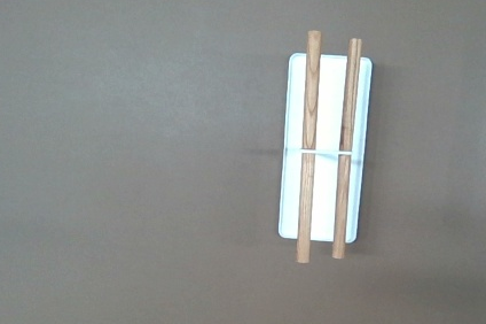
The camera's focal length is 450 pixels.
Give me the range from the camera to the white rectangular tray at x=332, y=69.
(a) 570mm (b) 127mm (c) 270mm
(a)

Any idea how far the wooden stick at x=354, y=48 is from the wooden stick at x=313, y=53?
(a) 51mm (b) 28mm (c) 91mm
(a)

